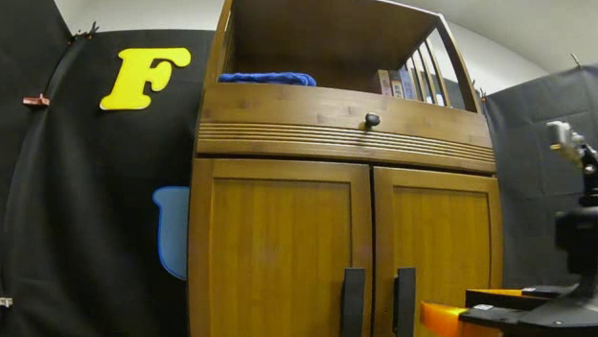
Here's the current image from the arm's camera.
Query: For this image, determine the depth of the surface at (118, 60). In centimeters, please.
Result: Roughly 97.2 centimeters from the viewpoint.
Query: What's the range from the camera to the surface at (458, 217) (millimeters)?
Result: Around 490 millimeters.
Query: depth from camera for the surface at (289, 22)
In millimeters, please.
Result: It's about 836 millimeters away.
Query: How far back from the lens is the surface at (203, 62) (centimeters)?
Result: Close to 108.1 centimeters.
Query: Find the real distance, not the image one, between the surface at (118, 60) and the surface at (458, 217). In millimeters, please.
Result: My estimate is 1231 millimeters.
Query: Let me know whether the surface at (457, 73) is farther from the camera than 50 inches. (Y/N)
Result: N.
